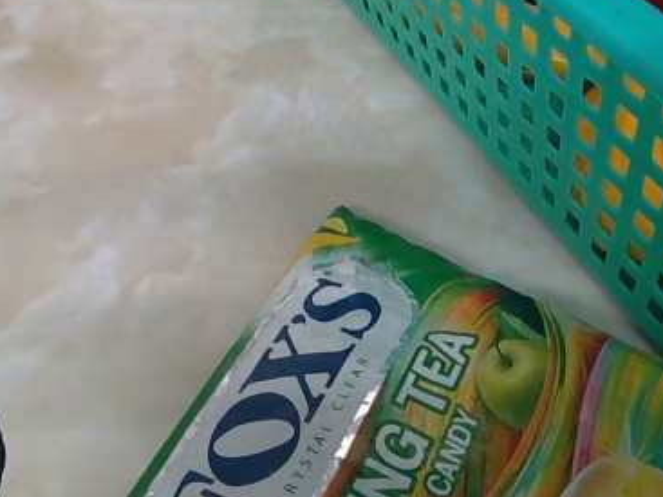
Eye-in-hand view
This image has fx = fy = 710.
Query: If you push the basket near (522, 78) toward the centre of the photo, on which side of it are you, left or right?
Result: right
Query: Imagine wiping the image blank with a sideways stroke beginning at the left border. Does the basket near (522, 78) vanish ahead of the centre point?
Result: no
